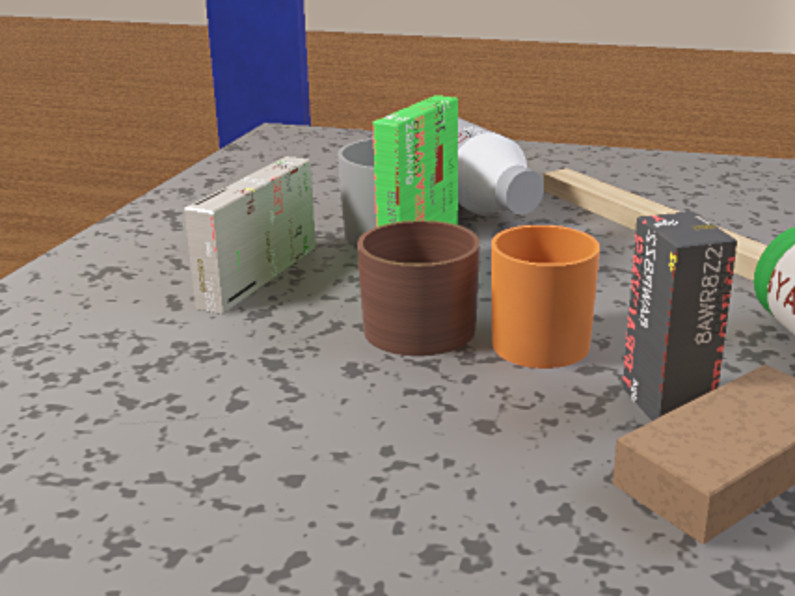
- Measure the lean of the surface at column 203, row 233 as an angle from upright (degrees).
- 0 deg
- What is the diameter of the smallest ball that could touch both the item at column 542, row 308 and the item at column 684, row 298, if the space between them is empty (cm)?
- 2.9 centimeters
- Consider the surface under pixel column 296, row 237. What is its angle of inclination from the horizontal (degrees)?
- 90 deg
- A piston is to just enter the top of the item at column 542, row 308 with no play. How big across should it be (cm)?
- 4.8 centimeters
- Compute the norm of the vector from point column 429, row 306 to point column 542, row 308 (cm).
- 5.5 centimeters
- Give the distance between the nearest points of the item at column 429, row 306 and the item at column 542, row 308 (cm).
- 0.7 centimeters
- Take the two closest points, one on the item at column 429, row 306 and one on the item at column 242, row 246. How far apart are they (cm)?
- 7.3 centimeters
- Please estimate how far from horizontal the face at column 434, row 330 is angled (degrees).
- 87 deg
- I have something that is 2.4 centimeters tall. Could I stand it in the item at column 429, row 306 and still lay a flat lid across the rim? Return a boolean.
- true
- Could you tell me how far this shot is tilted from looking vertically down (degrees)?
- 65 deg
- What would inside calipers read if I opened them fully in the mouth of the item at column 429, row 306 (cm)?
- 5.6 centimeters
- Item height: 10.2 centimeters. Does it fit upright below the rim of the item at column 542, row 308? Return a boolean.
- false
